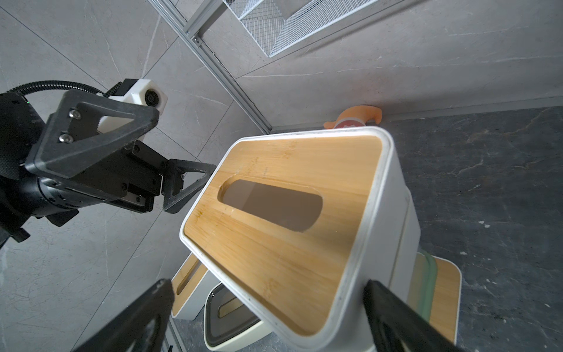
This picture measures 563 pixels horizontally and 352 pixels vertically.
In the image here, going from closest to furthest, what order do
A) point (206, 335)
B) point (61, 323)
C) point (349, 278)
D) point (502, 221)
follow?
point (349, 278) < point (502, 221) < point (206, 335) < point (61, 323)

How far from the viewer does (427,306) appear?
8.59 inches

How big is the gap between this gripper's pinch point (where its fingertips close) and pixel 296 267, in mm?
19

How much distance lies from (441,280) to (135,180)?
359 mm

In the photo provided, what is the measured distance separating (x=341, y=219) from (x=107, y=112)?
0.18 m

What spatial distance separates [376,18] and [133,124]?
1.451 feet

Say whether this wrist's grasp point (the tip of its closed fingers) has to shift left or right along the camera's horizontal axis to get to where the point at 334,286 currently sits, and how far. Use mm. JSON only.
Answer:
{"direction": "right", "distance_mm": 29}

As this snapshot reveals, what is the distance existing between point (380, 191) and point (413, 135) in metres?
0.43

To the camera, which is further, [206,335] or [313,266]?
[206,335]

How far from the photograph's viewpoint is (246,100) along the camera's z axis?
78.3 cm

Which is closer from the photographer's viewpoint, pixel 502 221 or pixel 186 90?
pixel 502 221

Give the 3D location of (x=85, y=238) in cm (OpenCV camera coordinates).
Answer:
(-49.4, 15.4, 52.4)

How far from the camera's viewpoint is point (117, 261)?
57.6 centimetres

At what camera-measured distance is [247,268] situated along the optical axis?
0.420 ft

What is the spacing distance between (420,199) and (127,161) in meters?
0.46

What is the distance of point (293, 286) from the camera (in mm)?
103

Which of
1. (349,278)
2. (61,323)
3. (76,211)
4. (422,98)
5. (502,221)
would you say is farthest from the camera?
(61,323)

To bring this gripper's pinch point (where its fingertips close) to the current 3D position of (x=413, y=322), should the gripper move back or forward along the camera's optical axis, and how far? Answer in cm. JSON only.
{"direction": "back", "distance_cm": 2.9}

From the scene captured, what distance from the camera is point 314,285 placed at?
0.10 metres

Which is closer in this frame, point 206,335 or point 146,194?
point 146,194

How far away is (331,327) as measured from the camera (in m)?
0.08

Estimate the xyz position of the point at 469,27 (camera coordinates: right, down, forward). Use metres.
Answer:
(0.316, -0.221, 0.315)

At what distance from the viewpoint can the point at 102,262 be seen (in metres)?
0.55

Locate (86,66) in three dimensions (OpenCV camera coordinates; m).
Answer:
(-0.460, -0.256, 0.492)

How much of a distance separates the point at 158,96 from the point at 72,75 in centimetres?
44.1

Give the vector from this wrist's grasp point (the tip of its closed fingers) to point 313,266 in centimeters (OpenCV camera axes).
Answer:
(2.1, -0.7, 0.8)

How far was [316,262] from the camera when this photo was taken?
103mm
